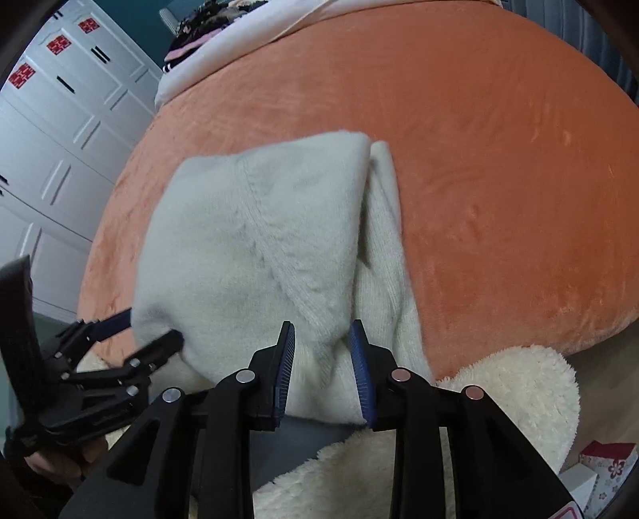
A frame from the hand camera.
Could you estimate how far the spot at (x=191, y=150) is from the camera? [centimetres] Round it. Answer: Around 41 cm.
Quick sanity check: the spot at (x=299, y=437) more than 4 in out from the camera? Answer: yes
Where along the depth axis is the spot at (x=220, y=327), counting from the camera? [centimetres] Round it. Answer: About 15 cm.
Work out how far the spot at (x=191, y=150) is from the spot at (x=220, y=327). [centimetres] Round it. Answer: Around 42 cm.
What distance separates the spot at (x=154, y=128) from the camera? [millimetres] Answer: Roughly 649 mm from the viewpoint.
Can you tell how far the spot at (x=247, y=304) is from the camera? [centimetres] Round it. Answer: Depth: 15 cm.
